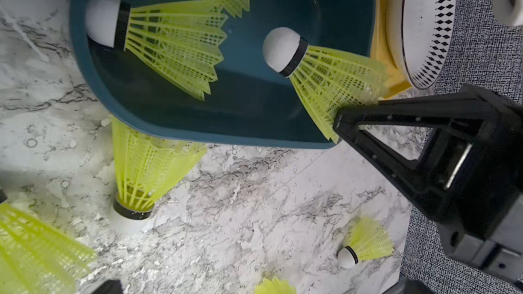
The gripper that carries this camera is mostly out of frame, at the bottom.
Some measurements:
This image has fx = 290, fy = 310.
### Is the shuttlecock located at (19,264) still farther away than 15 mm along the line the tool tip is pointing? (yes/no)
yes

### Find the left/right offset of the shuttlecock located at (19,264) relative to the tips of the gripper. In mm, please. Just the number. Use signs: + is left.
+115

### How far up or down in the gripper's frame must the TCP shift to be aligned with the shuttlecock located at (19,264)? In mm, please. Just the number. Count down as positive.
+28

